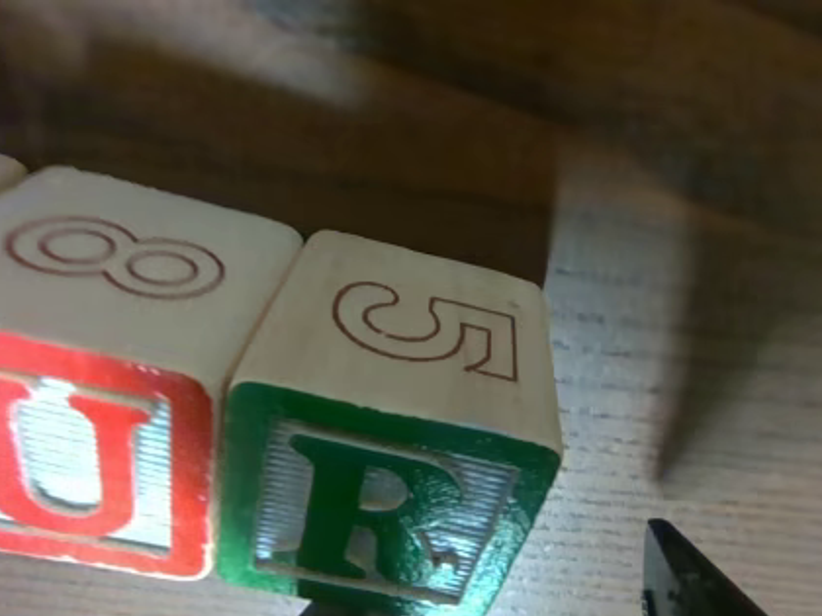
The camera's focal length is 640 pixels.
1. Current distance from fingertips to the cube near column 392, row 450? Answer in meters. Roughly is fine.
~0.05 meters
